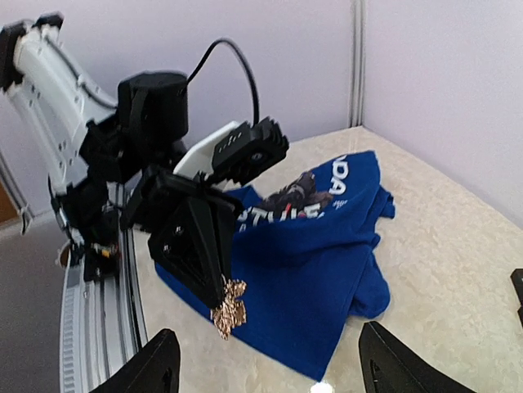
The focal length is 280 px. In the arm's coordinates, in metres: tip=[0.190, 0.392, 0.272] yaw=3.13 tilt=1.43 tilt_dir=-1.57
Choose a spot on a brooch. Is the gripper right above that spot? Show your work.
Brooch: pixel (230, 309)
Where the gripper would land: below the picture
Offset right in the picture ~ -0.025 m
Offset up in the picture ~ 0.049 m
Picture right, in the arm's axes = (cos(yaw), sin(yaw)) = (cos(3.13), sin(3.13)) = (-1.000, 0.012)
Picture up, in the arm's axes = (-sin(yaw), cos(yaw)) = (-0.012, -1.000)
Move = offset right * picture right + offset up * picture up = -0.025 * (-1.000, 0.012) + 0.049 * (-0.012, -1.000) = (0.024, -0.049) m
New position = tip + move = (0.190, 0.392) + (0.024, -0.049) = (0.214, 0.343) m
Distance to move = sqrt(0.024**2 + (-0.049)**2) = 0.055 m
Lined up (within 0.02 m)? 0.055 >= 0.02, so no
